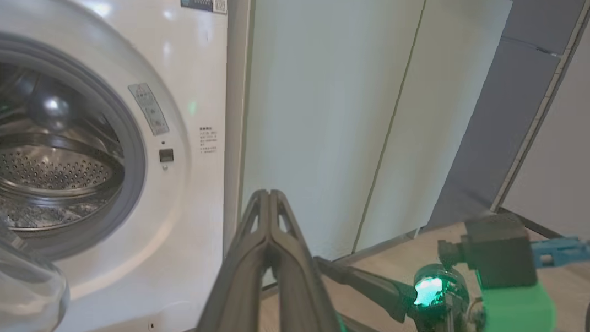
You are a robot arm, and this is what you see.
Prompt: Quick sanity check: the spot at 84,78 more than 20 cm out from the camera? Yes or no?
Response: Yes

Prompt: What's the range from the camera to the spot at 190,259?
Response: About 51.9 cm

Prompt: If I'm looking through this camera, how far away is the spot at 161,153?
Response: About 42.1 cm

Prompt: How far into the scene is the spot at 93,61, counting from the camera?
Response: About 32.3 cm

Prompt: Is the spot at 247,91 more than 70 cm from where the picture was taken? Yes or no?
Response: No

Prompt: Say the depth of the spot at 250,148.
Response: About 49.1 cm

